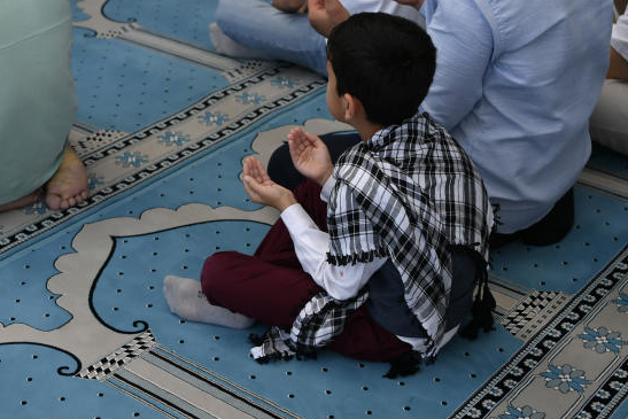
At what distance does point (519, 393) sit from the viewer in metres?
2.03

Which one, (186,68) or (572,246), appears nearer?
(572,246)

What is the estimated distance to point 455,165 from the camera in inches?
76.6

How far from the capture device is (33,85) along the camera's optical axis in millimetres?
2276

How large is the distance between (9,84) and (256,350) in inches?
32.8

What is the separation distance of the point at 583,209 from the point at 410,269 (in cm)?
93

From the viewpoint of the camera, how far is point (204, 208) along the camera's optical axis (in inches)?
101

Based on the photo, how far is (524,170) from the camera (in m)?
2.30

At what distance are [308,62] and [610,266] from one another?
4.10 ft

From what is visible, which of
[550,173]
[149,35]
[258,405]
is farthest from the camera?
[149,35]

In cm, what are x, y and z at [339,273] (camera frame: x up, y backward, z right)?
(-12, -190, 5)

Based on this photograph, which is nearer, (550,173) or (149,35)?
(550,173)

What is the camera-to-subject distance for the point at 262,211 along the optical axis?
8.47 ft

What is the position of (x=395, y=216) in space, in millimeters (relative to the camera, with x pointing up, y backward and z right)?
(-12, -1831, 147)

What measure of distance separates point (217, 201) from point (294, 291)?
2.19 feet

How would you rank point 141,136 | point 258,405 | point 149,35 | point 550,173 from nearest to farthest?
point 258,405 → point 550,173 → point 141,136 → point 149,35

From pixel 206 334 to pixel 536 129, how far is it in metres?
0.86

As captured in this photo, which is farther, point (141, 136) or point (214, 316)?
point (141, 136)

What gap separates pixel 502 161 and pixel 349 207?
1.93 ft

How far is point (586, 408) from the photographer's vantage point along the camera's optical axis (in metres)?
2.00

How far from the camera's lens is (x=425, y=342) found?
6.62 ft

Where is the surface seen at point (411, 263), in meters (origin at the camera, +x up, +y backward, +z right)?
(-0.10, -1.88, 0.18)

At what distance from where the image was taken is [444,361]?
210 centimetres
